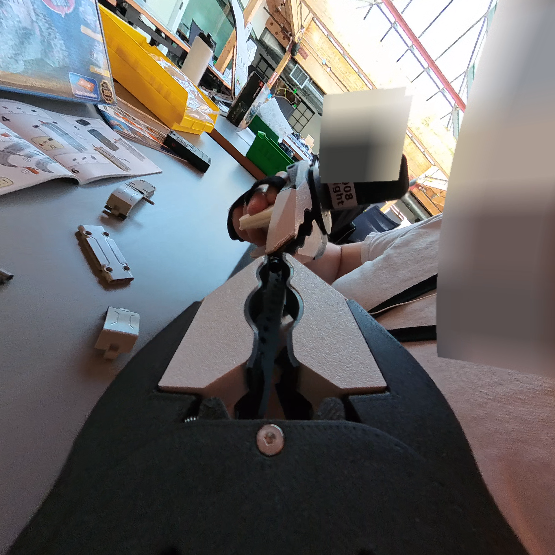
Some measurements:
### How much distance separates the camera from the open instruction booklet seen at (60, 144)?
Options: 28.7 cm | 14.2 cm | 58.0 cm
28.7 cm

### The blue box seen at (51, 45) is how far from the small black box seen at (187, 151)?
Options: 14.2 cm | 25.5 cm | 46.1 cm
25.5 cm

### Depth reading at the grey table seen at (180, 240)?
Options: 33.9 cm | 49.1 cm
33.9 cm

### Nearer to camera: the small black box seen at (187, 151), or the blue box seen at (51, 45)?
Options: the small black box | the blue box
the blue box

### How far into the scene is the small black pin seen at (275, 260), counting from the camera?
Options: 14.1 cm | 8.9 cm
14.1 cm

